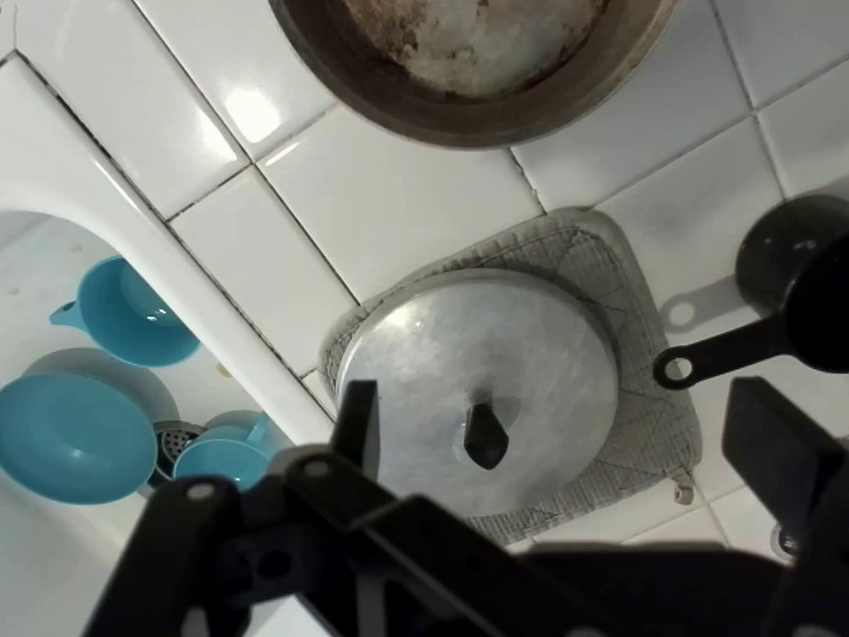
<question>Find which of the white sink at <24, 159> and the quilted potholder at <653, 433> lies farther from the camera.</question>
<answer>The quilted potholder.</answer>
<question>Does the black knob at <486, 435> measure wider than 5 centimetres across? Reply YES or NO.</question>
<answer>NO.</answer>
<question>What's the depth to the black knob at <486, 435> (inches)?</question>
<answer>Approximately 12 inches.</answer>
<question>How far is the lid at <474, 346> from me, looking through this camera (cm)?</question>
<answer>Approximately 33 centimetres.</answer>
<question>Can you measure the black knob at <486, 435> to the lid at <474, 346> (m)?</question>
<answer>Approximately 0.04 metres.</answer>
